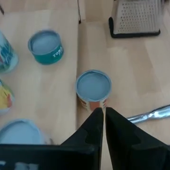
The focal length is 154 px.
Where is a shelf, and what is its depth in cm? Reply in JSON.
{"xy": [58, 66], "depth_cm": 30.8}
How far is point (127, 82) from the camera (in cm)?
33.4
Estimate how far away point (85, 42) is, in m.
0.396
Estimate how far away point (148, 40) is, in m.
0.388
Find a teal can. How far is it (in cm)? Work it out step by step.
Location: (46, 46)
Edges: (41, 30), (49, 64)
Apparent span = sqrt((49 - 41)^2 + (64 - 30)^2) = 35 px
Actual span ≈ 7.1 cm
Distance from the camera = focal length * actual span / apparent span = 154 * 7.1 / 35 = 31.2 cm
